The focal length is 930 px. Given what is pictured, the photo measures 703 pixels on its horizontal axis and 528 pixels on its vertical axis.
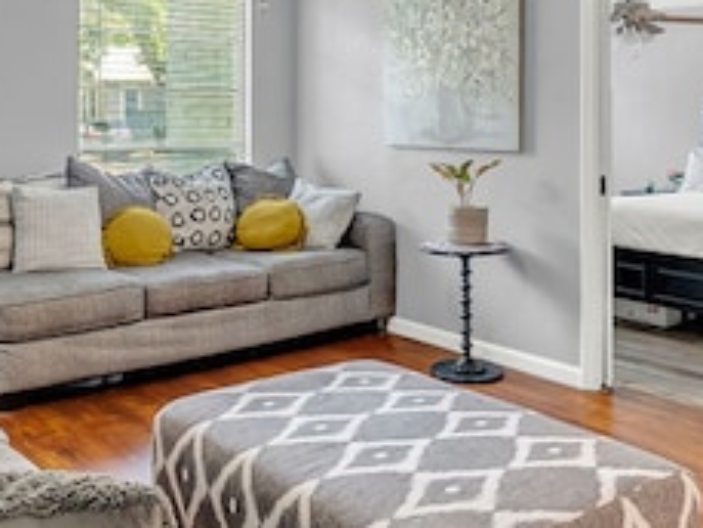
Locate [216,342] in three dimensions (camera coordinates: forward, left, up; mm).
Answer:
(4564, 645, -351)

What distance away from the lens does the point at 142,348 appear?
4.33 meters

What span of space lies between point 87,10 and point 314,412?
3.28 metres

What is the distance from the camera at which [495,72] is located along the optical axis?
4430 millimetres

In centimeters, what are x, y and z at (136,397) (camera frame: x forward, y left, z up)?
(423, 94, -56)

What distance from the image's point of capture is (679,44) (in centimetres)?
785

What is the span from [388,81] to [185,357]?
1.83m

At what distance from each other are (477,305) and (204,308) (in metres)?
1.37

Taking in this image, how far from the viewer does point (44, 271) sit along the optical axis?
4.39 m

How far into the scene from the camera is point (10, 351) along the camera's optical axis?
158 inches

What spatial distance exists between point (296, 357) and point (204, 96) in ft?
5.71

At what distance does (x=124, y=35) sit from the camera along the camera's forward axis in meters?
5.12

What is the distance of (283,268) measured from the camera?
15.6 ft

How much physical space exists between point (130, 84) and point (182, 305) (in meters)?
1.50

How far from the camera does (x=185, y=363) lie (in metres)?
4.62

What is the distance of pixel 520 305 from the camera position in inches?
180

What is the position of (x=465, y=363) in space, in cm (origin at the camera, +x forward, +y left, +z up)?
(449, -54, -45)

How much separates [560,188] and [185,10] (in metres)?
2.48
